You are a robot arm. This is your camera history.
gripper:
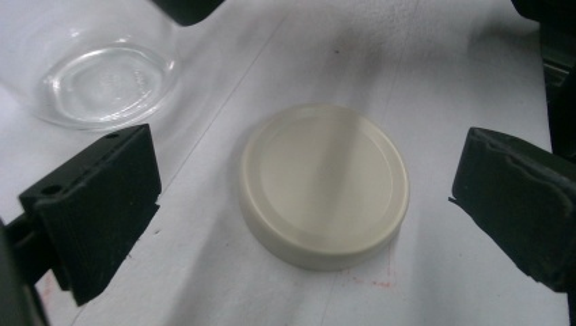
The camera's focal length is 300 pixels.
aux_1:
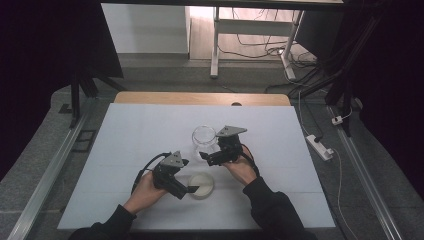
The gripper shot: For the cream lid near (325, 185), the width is 8 cm.
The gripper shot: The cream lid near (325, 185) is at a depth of 14 cm.
